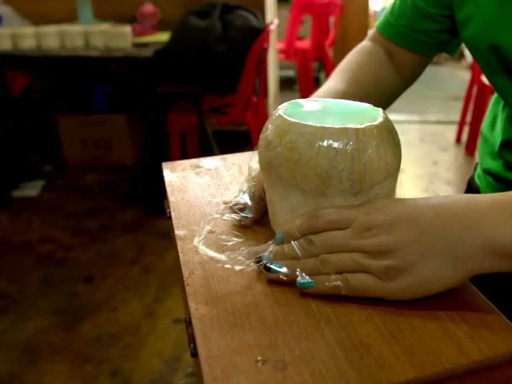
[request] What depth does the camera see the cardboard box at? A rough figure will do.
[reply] 2.7 metres
